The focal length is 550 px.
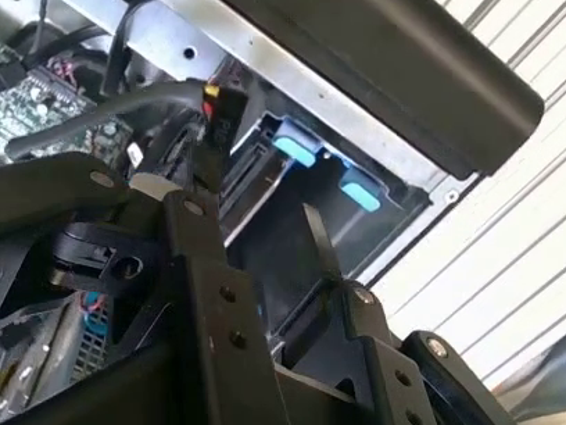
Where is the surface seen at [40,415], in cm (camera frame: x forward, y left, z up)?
(6.2, 2.9, -2.4)

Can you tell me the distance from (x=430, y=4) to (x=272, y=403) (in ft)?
0.474

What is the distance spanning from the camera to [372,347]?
3.90 inches

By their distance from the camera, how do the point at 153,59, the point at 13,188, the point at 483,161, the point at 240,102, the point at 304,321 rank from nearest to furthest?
the point at 13,188, the point at 304,321, the point at 240,102, the point at 483,161, the point at 153,59

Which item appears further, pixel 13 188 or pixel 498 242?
pixel 498 242

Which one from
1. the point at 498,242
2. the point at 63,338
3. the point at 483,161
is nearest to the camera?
the point at 483,161

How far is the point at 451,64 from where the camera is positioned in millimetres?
180

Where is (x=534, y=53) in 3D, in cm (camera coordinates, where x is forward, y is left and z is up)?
(35.4, -15.4, 9.8)

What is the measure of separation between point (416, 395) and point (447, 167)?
118 mm

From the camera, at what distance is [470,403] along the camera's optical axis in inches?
4.10

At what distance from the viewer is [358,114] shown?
183 mm

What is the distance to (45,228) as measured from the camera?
3.61 inches

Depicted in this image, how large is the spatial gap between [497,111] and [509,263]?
0.272 metres

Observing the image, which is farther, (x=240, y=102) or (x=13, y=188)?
(x=240, y=102)

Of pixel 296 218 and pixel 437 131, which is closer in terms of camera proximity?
pixel 296 218

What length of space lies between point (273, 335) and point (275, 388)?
0.165 feet

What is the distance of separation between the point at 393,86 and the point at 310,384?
115 millimetres

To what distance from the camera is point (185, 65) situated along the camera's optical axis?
0.239m

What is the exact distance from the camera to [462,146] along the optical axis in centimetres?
19.1

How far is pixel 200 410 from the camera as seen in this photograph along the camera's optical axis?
6.8 centimetres

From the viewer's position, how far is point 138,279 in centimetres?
10.4

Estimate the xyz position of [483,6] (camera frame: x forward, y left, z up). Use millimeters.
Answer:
(338, -117, 121)

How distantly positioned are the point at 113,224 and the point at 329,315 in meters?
0.049
